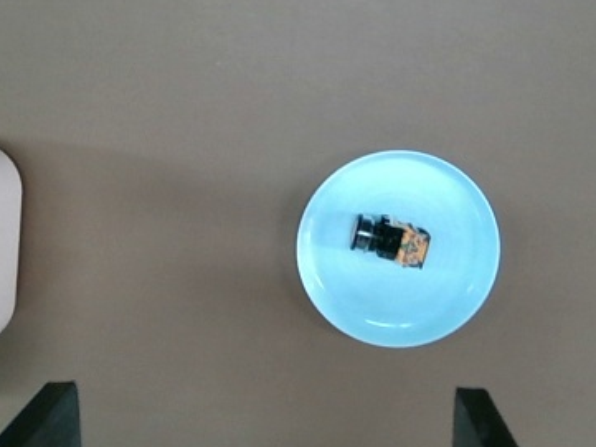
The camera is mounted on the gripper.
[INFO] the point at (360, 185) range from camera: 588 millimeters
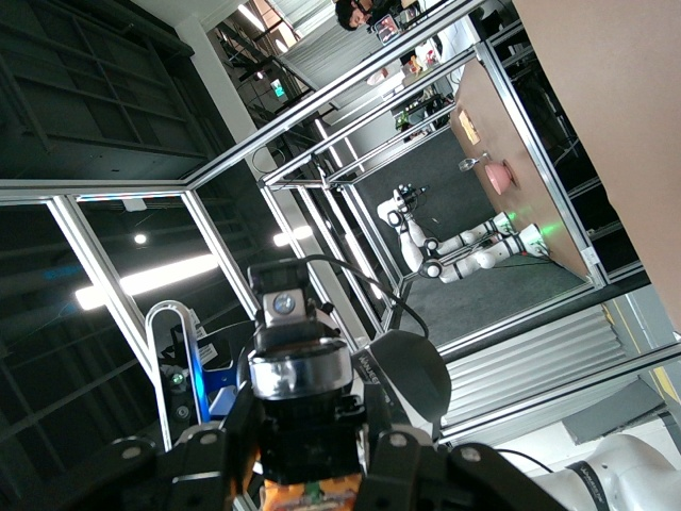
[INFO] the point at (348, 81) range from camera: 1232 millimeters
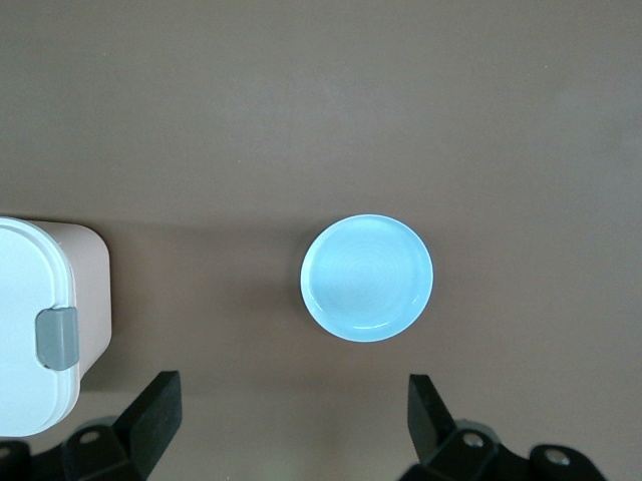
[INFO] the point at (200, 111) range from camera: 508 millimeters
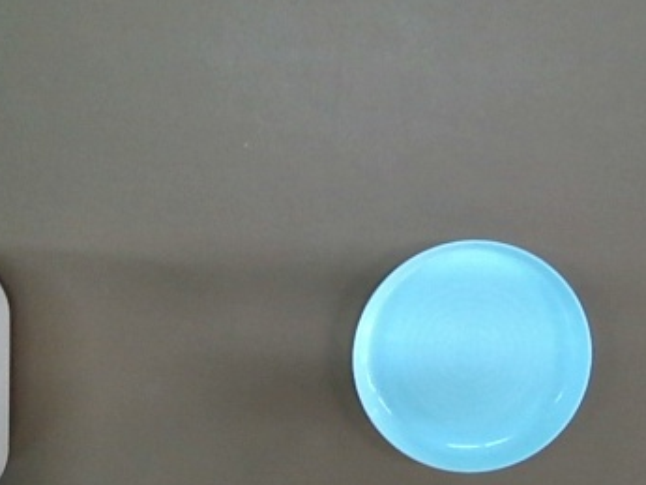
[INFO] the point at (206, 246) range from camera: 571 millimeters
